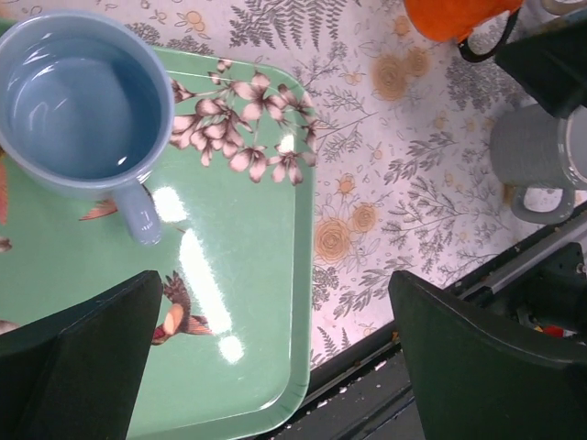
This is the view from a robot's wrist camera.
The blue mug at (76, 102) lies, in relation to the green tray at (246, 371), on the left side of it in the image.
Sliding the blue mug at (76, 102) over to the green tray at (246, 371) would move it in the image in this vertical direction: down.
